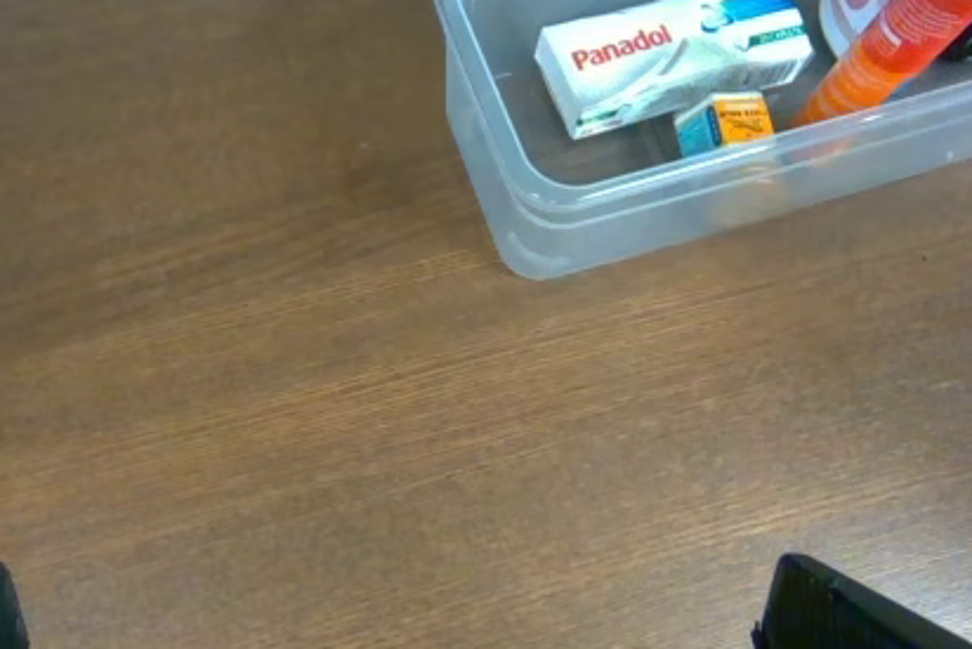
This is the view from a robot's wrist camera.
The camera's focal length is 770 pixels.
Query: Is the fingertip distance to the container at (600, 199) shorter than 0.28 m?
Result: yes
